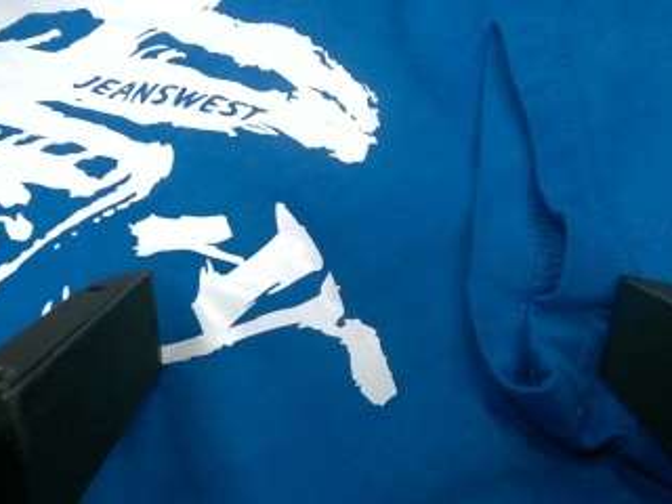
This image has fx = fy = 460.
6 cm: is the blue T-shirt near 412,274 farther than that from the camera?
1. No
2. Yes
2. Yes

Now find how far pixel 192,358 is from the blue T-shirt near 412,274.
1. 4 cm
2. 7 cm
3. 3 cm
1. 4 cm

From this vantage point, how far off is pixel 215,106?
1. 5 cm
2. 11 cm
2. 11 cm

